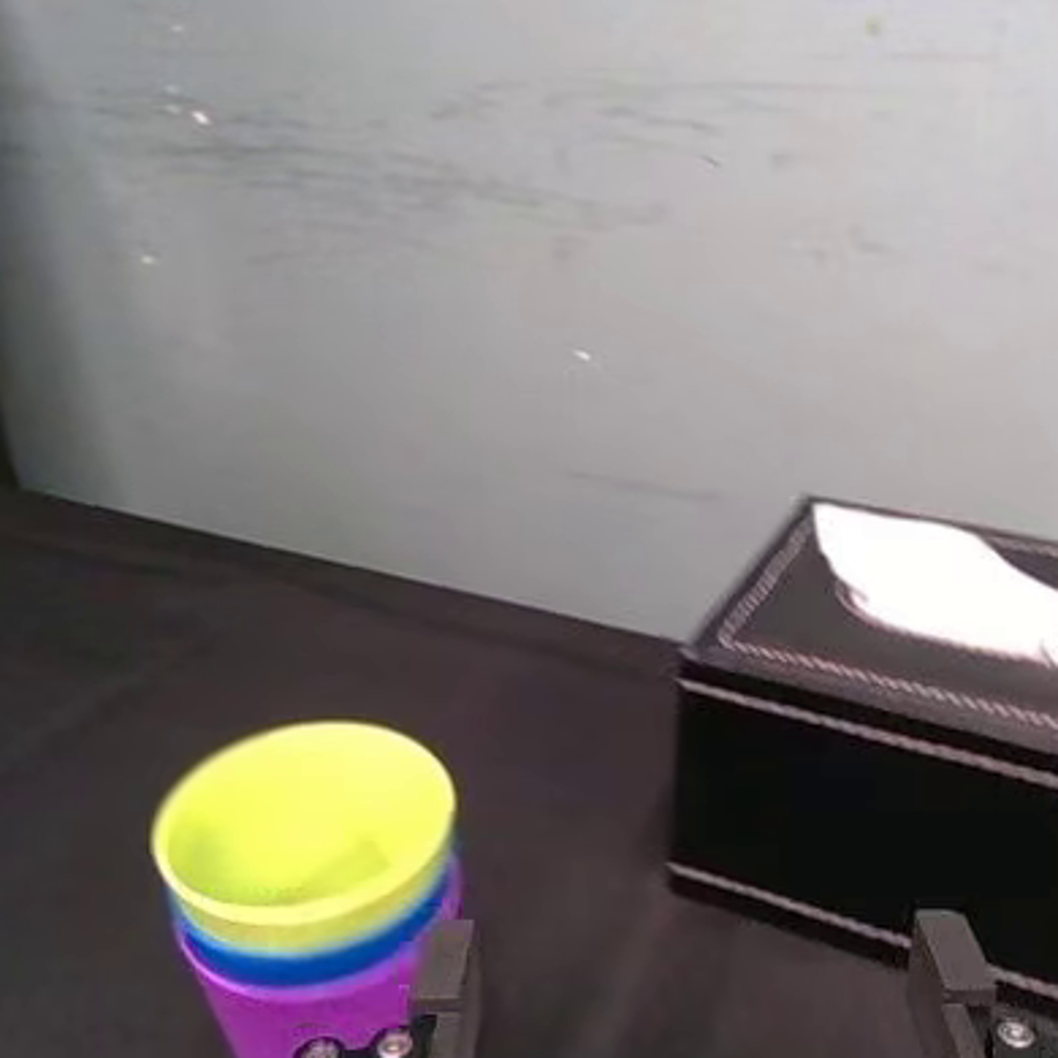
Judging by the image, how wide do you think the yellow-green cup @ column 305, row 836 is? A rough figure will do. I'd put it at 0.06 meters.
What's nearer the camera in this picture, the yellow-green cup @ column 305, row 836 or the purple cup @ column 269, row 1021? That would be the purple cup.
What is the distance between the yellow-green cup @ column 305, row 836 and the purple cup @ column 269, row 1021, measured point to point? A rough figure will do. Straight line: 0.05 meters.
